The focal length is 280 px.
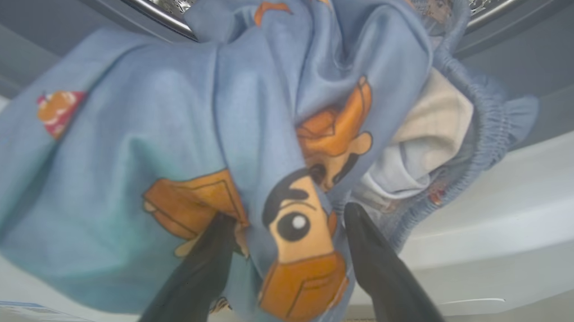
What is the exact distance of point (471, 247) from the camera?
0.16 metres

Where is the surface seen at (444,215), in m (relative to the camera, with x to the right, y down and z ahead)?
(0.089, 0.031, 0.153)

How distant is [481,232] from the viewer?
0.504 ft

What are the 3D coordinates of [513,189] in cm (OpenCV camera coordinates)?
(11.3, 1.5, 13.3)

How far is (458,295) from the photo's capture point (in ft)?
0.77

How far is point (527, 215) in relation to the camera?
0.14 metres

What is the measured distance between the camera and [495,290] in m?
0.22

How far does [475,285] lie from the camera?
0.20 m

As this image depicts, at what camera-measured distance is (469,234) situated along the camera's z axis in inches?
6.15

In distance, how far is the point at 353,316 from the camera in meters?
0.25

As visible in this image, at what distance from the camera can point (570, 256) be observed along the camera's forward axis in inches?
6.18

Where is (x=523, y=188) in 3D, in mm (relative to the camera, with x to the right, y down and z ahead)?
(117, 14, 131)
